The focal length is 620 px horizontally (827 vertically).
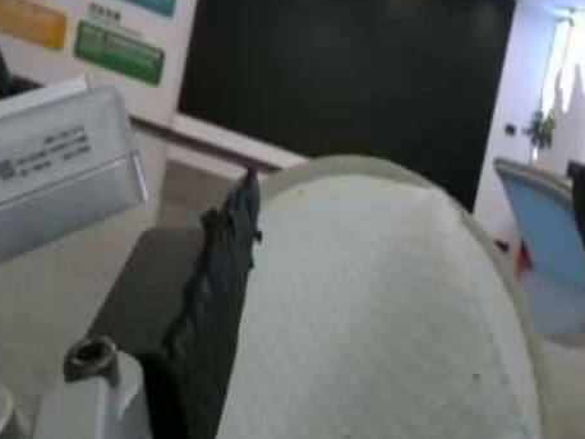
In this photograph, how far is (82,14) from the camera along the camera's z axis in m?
7.435

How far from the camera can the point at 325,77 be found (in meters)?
6.640

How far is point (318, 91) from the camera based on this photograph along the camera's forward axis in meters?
6.641

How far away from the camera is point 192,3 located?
7351 millimetres

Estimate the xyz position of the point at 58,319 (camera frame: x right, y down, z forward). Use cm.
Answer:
(-54.6, 17.8, 153.5)

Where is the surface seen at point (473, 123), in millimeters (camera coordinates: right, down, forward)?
(1982, -794, 6528)

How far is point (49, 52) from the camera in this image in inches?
294.74

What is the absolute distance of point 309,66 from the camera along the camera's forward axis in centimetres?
667.0

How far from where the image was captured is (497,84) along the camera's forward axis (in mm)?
6529

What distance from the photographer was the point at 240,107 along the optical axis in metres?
6.828

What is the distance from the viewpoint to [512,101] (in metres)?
6.501
